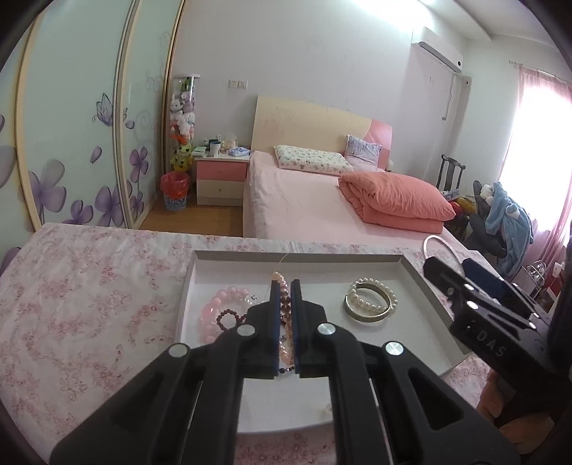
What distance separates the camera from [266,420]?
13.5 cm

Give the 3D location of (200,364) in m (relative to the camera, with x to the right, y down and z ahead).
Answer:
(-0.031, 0.048, 0.065)

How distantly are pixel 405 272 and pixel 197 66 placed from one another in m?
2.186

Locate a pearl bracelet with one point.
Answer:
(375, 297)

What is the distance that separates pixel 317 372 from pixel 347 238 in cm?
98.7

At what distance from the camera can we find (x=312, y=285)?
0.286m

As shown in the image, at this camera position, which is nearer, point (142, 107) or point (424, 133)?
point (142, 107)

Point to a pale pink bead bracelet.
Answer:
[215, 315]

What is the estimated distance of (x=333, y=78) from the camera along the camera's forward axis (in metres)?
1.721

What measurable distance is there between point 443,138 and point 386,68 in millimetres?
1291

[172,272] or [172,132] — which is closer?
[172,272]

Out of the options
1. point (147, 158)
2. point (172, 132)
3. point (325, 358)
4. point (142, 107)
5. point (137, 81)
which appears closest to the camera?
point (325, 358)

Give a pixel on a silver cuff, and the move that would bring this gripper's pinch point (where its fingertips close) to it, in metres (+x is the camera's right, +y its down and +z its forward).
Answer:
[365,315], offset (0.100, 0.067, 0.117)

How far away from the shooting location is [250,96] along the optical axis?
67.84 inches

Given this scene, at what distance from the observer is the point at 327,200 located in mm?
1315

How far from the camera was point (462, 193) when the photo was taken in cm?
196.9

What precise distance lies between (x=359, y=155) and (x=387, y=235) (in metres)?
1.195

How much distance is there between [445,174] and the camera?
2091mm

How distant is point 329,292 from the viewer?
0.280m

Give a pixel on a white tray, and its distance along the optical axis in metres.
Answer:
[229,265], 0.270 metres

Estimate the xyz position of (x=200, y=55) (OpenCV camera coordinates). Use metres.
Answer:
(-0.774, -1.616, 1.393)

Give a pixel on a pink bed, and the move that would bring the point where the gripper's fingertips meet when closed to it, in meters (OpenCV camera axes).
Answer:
(304,207), offset (0.104, -0.172, 1.051)
